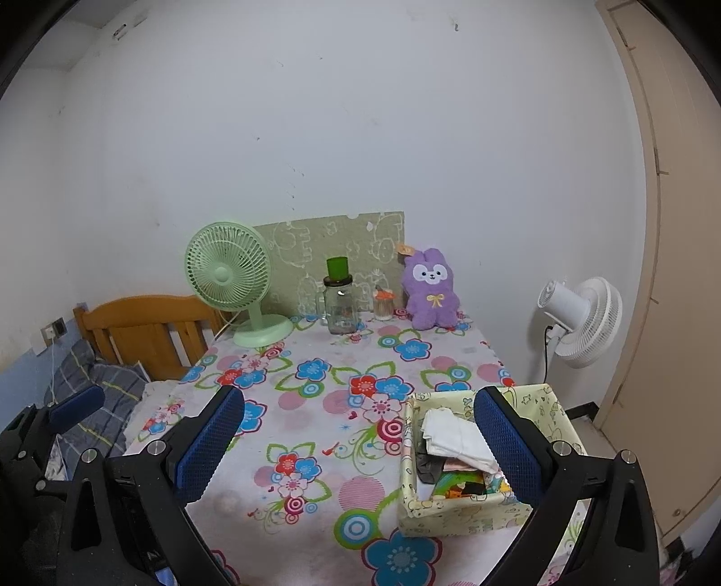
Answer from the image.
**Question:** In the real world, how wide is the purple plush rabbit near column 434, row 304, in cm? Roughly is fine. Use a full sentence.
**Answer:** The span of the purple plush rabbit near column 434, row 304 from edge to edge is 12 cm.

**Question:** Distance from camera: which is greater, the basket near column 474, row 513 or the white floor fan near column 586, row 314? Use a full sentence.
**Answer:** Of the two, the basket near column 474, row 513 and the white floor fan near column 586, row 314, the farther is the white floor fan.

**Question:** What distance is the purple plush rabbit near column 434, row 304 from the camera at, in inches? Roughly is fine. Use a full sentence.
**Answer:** In camera coordinates, the purple plush rabbit near column 434, row 304 has a depth of 26 in.

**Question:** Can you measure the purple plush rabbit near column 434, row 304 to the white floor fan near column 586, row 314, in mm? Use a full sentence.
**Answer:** From the purple plush rabbit near column 434, row 304 to the white floor fan near column 586, row 314 it is 471 mm.

